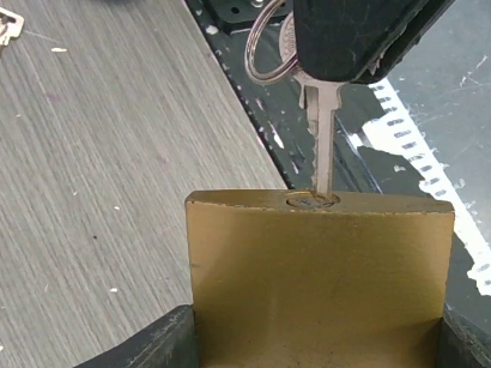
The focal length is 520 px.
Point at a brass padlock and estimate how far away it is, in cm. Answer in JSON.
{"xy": [317, 271], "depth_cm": 12.7}
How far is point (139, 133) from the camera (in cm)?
32.1
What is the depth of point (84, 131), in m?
0.307
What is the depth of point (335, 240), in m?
0.124
